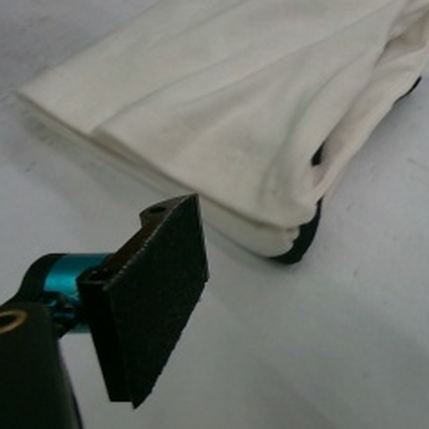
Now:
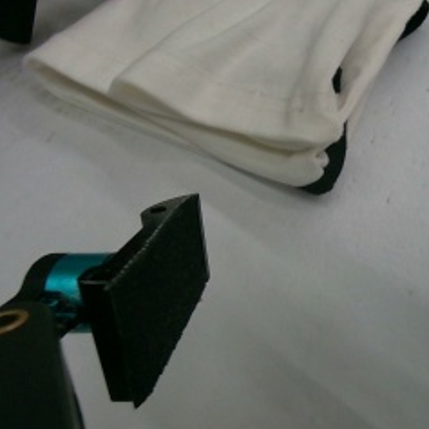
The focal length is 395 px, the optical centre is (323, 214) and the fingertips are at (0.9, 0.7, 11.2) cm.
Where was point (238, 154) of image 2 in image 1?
[212, 215]
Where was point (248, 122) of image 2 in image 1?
[225, 188]
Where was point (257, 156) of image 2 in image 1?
[230, 222]
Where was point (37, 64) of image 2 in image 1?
[25, 98]
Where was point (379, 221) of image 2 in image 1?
[343, 295]
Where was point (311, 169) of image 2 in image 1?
[280, 243]
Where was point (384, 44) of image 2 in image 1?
[370, 121]
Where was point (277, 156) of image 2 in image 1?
[249, 225]
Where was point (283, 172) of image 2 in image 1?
[253, 241]
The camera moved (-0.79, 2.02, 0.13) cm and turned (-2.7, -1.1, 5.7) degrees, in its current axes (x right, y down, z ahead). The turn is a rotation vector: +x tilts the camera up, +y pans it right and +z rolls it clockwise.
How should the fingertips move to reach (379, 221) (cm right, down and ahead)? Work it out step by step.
In image 1: (343, 295)
Lens distortion: small
Without the rotation = (343, 295) rotated by (2.7, 1.1, -5.7) degrees = (357, 273)
Parallax in y = 273 - 221 = 52 px
Pixels from centre = 273 - 214 = 59 px
Depth = (focal length × move down - pixels from centre × move ahead) / parallax = (395 × 2.02 - 59 × 0.13) / 52 = (797.9 - 7.67) / 52 = 790.23 / 52 = 15.2 cm
Right of the camera = (x - centre x) × depth / focal length = (379 - 323) × 15.2 / 395 = 2.2 cm
Down from the camera = (y - centre y) × depth / focal length = (221 - 214) × 15.2 / 395 = 0.3 cm
Offset = (right, down, depth) - fingertips = (2.2, 0.3, 15.2) - (0.9, 0.7, 11.2) = (1.3, -0.4, 4.0) cm
If I closed now, would that point be between the fingertips? no
